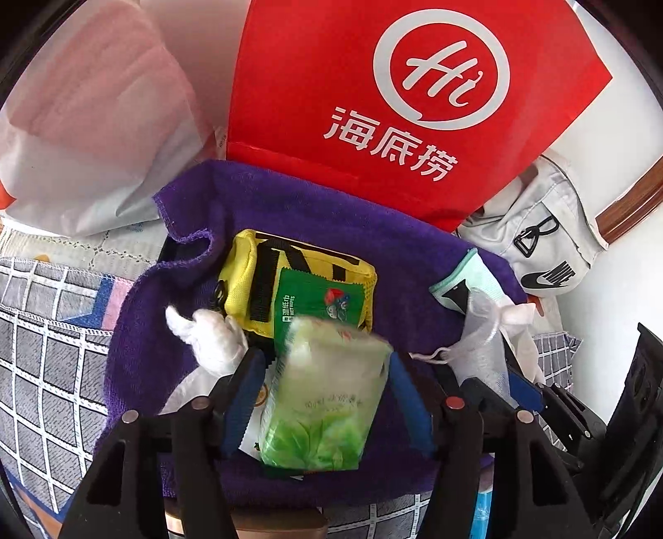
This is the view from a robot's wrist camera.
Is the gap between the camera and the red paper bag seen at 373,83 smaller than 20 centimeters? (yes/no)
yes
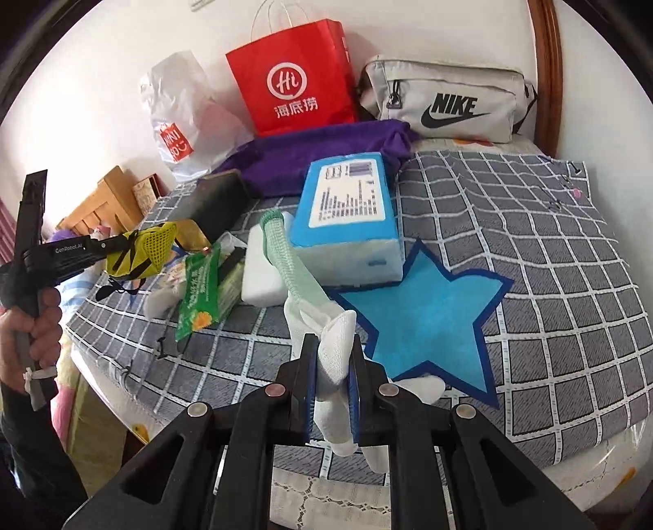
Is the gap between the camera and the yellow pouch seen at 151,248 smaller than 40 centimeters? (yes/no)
yes
